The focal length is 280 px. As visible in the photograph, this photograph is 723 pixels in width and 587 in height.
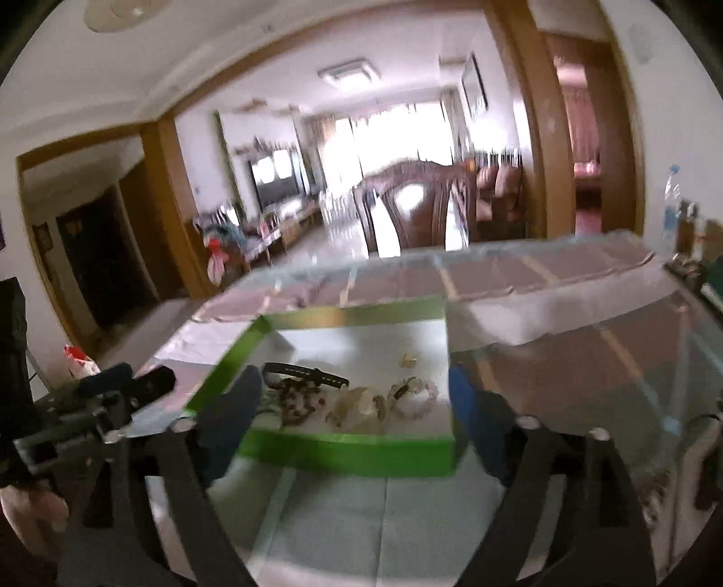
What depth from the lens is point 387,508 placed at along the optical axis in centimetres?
18.7

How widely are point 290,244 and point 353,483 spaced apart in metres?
4.173

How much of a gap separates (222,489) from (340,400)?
0.180 m

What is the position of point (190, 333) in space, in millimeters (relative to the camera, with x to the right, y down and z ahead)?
(-396, 93, 571)

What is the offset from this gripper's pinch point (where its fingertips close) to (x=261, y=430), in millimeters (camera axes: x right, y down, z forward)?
(-86, 84, 85)

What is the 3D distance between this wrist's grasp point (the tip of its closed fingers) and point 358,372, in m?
0.239

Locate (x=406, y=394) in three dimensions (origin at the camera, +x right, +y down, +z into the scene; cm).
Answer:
(5.6, 11.7, 30.5)

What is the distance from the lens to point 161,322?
278.0 centimetres

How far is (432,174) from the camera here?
0.892 metres

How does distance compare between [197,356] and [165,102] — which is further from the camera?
[165,102]

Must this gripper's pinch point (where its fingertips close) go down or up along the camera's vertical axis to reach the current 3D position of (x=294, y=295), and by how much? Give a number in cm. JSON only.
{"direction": "up", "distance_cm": 3.3}

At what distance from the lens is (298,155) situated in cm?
511.7

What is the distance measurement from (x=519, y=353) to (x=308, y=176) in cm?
598.4

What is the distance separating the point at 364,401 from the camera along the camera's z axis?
30.7cm

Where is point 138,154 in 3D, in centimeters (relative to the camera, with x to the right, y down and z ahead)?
(-287.2, -182.2, 243.7)

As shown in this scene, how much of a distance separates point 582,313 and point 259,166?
4710mm

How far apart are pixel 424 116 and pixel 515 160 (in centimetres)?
354.1

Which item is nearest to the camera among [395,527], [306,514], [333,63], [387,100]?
[395,527]

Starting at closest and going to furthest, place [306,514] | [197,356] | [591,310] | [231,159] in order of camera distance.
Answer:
[306,514]
[591,310]
[197,356]
[231,159]

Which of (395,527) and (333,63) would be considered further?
(333,63)

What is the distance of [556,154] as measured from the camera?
1463mm

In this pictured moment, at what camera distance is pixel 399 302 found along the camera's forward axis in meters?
0.361

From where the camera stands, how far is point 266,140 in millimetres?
4180

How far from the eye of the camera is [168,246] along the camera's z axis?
300.0cm

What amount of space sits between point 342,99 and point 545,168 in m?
4.641

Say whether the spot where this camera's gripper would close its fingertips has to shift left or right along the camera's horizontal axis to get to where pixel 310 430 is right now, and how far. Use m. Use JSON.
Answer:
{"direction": "left", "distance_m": 0.055}

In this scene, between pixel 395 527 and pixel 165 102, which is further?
pixel 165 102
